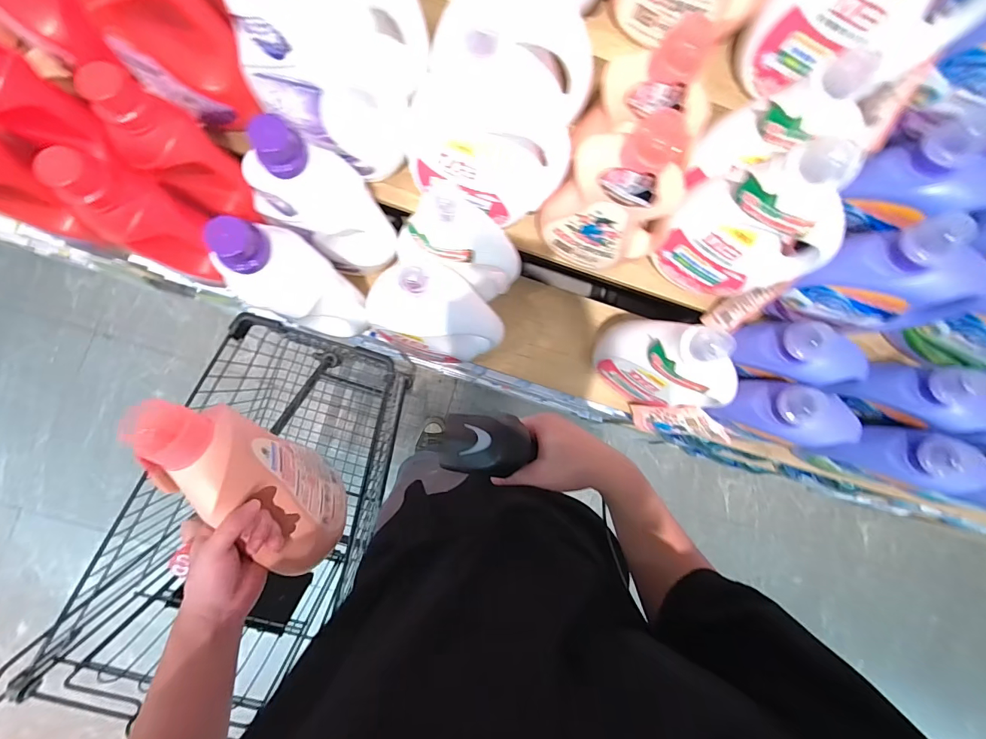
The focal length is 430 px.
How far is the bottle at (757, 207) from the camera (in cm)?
58.2
